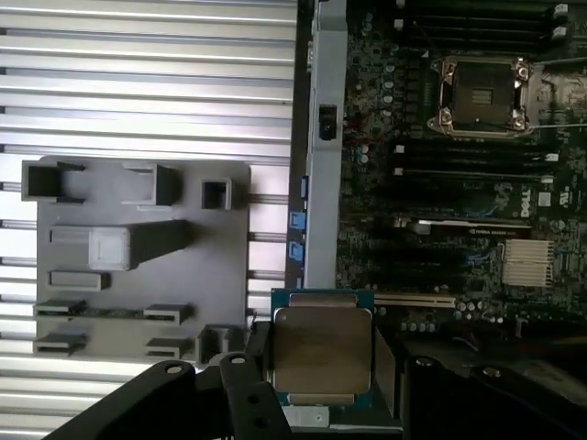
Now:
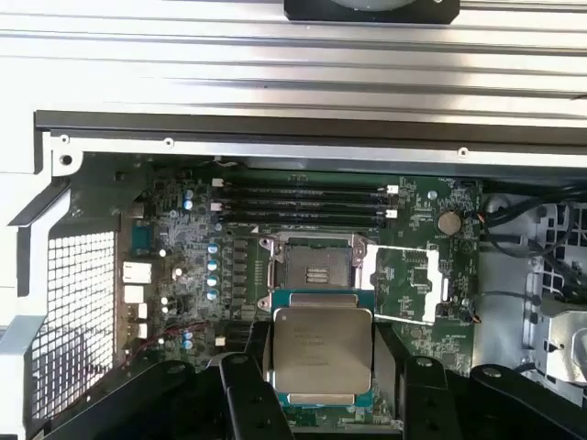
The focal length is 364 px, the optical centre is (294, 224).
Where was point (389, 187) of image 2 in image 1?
[558, 6]
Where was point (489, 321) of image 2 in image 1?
out of view
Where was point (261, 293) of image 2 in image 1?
[430, 114]
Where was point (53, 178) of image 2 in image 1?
out of view
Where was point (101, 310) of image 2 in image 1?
hidden
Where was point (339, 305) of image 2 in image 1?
moved
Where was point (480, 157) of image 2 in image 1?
out of view
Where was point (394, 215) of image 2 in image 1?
[562, 33]
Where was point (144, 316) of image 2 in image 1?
hidden
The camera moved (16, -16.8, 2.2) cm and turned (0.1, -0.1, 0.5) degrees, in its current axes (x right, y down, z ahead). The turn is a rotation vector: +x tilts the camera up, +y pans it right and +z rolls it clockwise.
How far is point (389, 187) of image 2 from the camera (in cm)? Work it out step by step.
Same point in image 1: (558, 6)
Lens distortion: small
With the camera's turn undone = (558, 6) rotated by (-0.1, 0.1, -0.5) degrees = (557, 4)
Disparity in y = 4 - 187 = -183 px
Pixels from centre = 4 - 224 = -220 px
Depth = (focal length * move down - pixels from centre * move ahead) / disparity = (364 * (-16.8) - (-220) * 2.2) / (-183) = (-6115.2 - (-484)) / (-183) = -5631.2 / (-183) = 30.8 cm
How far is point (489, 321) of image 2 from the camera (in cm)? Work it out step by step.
Same point in image 1: out of view, so can't triangulate
Estimated depth: about 34.1 cm
